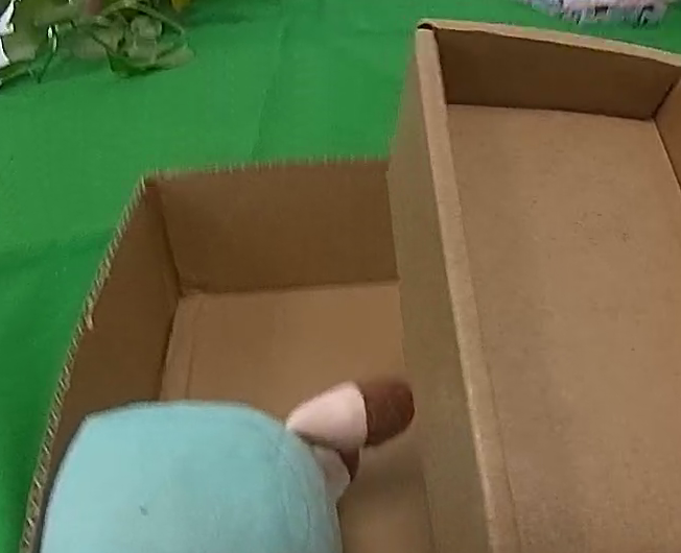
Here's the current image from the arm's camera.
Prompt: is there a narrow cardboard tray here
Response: Yes

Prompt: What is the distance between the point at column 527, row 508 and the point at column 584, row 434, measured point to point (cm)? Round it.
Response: 2

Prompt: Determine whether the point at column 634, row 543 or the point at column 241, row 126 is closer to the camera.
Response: point at column 634, row 543

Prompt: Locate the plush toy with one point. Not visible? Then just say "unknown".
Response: column 183, row 552

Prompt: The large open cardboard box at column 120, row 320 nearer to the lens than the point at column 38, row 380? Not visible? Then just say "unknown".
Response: Yes

